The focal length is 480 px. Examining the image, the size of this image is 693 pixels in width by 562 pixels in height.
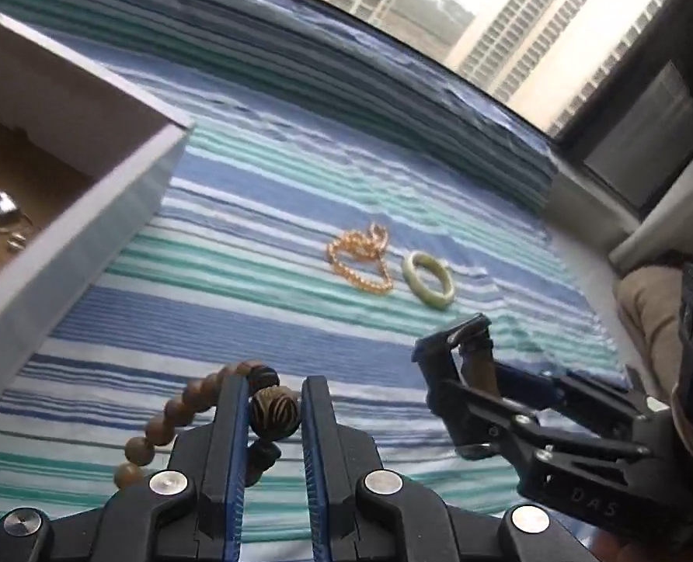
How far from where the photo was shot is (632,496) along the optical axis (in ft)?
0.479

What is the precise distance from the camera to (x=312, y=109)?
2.396 feet

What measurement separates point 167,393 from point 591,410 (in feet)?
0.890

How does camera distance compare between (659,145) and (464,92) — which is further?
(659,145)

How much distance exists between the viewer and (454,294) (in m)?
0.593

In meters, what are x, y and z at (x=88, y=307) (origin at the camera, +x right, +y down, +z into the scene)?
(-0.186, 0.020, 0.313)

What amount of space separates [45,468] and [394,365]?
12.81 inches

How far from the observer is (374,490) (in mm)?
81

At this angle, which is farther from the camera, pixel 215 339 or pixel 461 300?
pixel 461 300

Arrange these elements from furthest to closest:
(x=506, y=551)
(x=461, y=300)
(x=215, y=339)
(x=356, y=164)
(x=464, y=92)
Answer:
(x=464, y=92)
(x=356, y=164)
(x=461, y=300)
(x=215, y=339)
(x=506, y=551)

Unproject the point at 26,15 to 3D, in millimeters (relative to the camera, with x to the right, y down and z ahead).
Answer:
(-425, -369, 474)

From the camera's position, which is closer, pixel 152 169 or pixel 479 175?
pixel 152 169

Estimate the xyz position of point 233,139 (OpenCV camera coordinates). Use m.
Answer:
(-0.135, -0.174, 0.557)

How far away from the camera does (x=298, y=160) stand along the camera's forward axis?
1.994 ft

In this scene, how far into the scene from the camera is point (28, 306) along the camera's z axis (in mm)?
213

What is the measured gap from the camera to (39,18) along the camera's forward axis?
19.11 inches

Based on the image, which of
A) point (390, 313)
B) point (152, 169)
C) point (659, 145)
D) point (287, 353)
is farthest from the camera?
point (659, 145)

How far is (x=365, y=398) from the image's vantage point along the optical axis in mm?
417

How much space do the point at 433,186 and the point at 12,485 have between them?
0.734m

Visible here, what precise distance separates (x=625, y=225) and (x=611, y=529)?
138.2cm

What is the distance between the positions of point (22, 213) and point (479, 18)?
3.038ft

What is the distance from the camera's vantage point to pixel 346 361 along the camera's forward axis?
434mm

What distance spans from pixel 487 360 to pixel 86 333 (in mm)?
263
